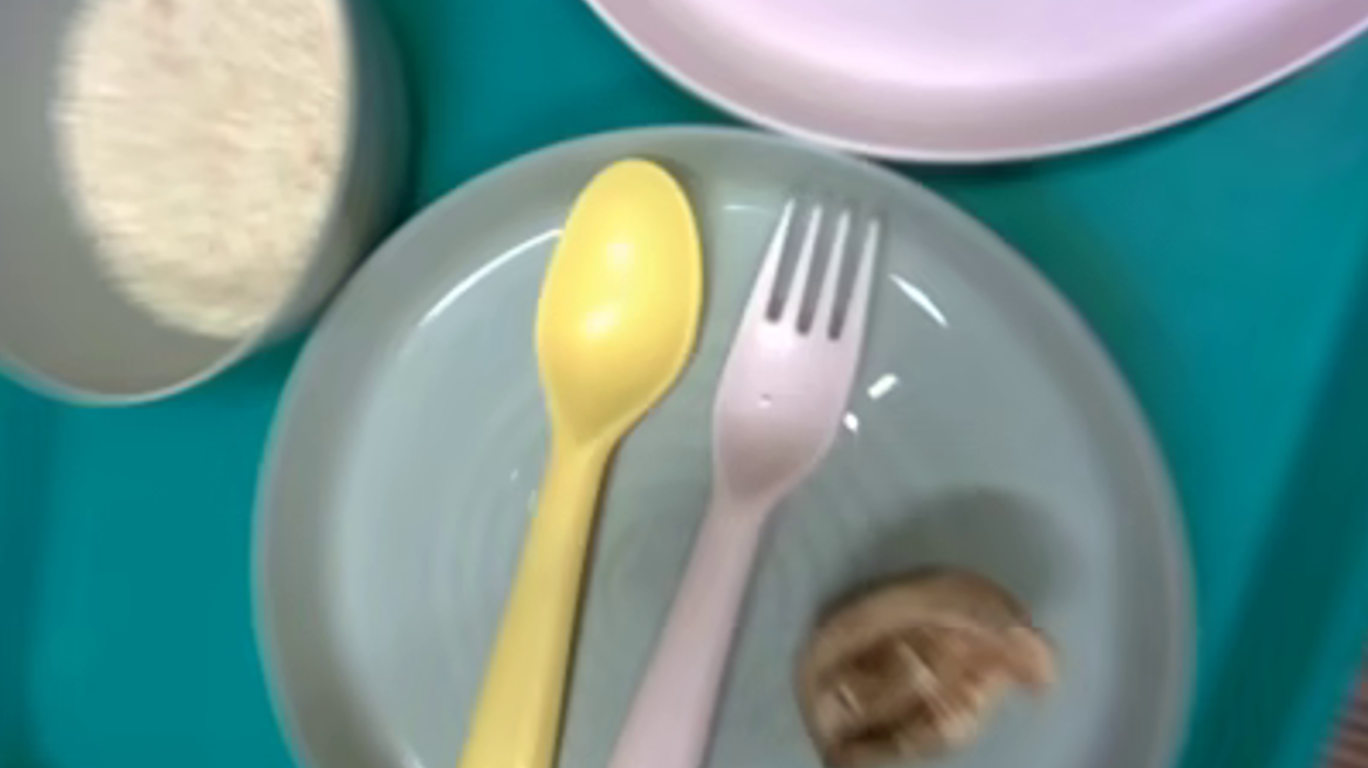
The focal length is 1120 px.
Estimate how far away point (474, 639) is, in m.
0.26
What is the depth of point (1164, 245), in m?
0.20
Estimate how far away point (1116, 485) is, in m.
0.20
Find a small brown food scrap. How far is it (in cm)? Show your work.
Pixel: (924, 646)
Edge pixels: (803, 715), (1027, 621)
Size in pixels = √((1027 - 803)² + (715 - 621)²) = 243 px
True size ≈ 4.6 cm
Distance from the camera = focal length × true size / size in pixels = 1120 × 4.6 / 243 = 21.2 cm
